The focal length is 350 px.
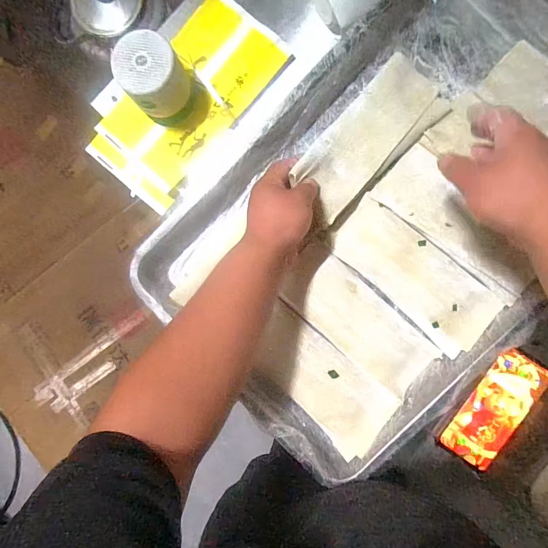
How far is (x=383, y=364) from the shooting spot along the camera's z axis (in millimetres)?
444

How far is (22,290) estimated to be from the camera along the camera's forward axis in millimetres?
1376

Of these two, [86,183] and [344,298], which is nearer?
[344,298]

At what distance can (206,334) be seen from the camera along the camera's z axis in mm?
322

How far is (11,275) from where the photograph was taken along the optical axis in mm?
1340

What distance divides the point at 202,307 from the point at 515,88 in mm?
464

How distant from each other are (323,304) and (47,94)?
4.472 ft

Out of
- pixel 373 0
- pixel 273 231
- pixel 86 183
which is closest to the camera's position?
pixel 273 231

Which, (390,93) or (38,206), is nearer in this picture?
(390,93)

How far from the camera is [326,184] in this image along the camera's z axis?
439mm

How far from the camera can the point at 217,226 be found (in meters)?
0.485

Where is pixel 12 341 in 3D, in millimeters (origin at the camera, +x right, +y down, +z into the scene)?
(-1007, 260, 1362)

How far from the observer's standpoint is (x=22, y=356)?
4.545 ft

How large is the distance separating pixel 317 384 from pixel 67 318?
1.324m

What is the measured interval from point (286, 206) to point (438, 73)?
0.945 ft

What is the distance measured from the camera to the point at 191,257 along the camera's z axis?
0.482m

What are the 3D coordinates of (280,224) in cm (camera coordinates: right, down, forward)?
(0.6, -5.1, 36.3)

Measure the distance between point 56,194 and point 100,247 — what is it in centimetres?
25.2

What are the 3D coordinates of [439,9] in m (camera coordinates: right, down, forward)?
(0.212, -0.340, 0.455)

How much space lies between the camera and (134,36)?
39.8 cm

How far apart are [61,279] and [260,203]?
1323 mm

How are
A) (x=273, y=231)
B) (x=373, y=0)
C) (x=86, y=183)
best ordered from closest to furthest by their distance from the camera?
(x=273, y=231)
(x=373, y=0)
(x=86, y=183)

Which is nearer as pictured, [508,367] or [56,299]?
[508,367]
